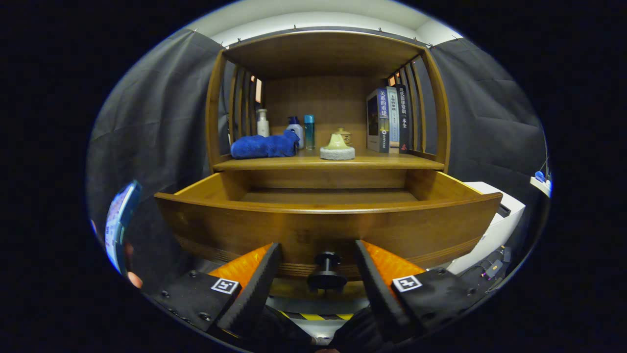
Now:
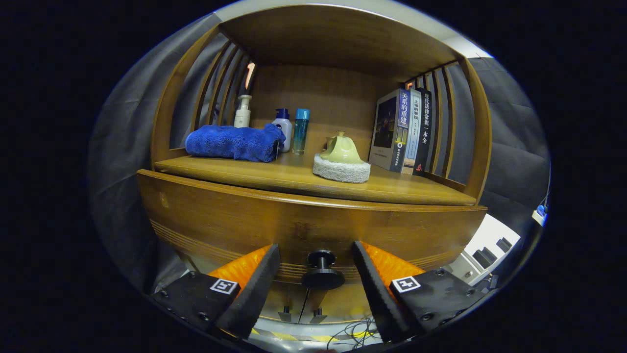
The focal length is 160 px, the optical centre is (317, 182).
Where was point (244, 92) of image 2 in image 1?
[259, 106]
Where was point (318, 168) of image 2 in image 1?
[322, 154]
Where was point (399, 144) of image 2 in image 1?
[384, 131]
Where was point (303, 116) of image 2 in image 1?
[310, 120]
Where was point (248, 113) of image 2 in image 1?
[267, 123]
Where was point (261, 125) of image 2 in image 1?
[280, 131]
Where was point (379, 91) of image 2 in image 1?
[366, 90]
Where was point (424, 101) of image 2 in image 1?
[400, 94]
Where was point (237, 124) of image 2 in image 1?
[260, 133]
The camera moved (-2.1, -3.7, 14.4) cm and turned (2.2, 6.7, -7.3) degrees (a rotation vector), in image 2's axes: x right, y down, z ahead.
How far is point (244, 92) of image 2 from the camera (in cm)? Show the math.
In image 1: (259, 106)
Lens distortion: too large to triangulate
Depth ≈ 39.7 cm
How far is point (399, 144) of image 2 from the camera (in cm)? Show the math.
In image 1: (384, 131)
Lens distortion: too large to triangulate
Depth ≈ 34.1 cm
